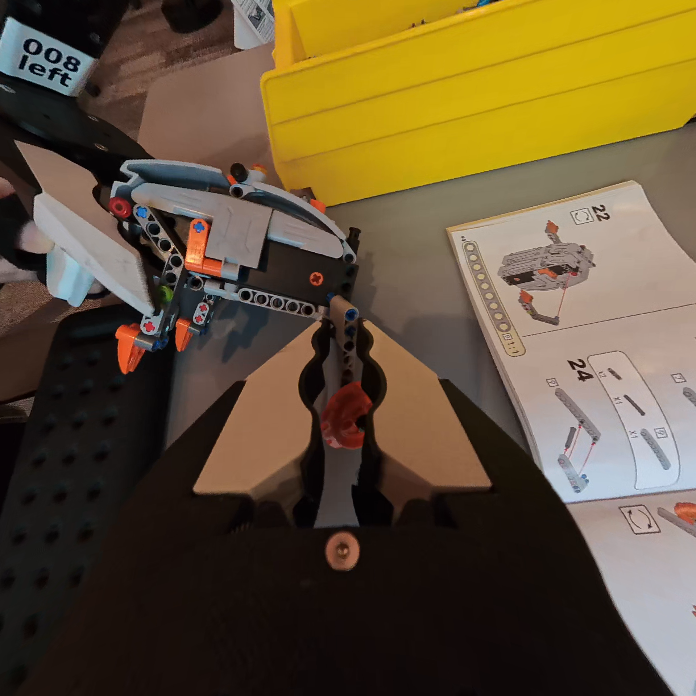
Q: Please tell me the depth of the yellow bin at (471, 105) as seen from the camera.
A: Looks like 0.173 m.
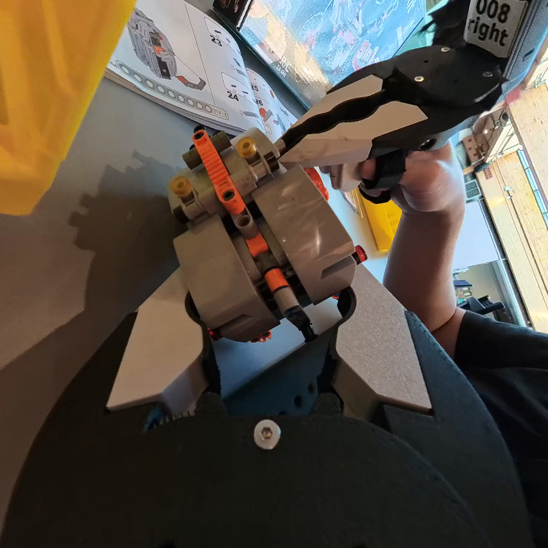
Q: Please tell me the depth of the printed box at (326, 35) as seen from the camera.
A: Looks like 0.329 m.
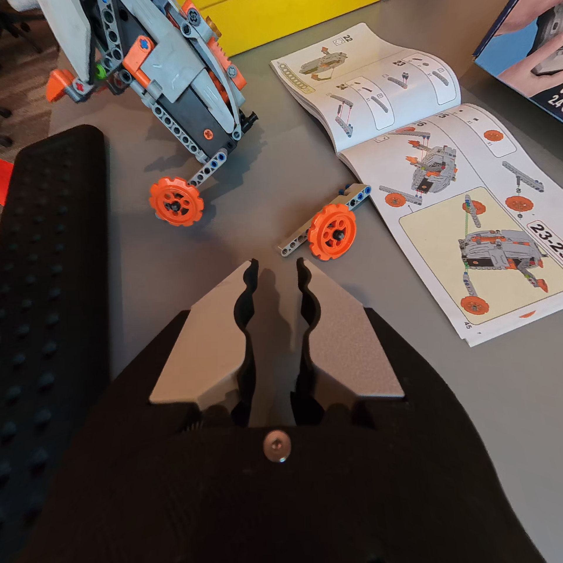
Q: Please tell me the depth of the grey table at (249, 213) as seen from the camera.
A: Looks like 0.209 m.
